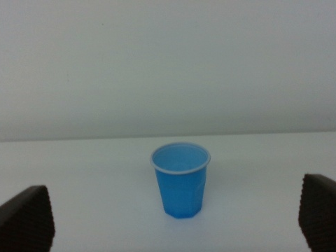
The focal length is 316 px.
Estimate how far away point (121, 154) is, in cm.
53.8
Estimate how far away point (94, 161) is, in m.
0.520
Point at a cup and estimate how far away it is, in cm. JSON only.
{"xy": [180, 179], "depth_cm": 34.3}
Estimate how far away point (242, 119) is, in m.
0.639
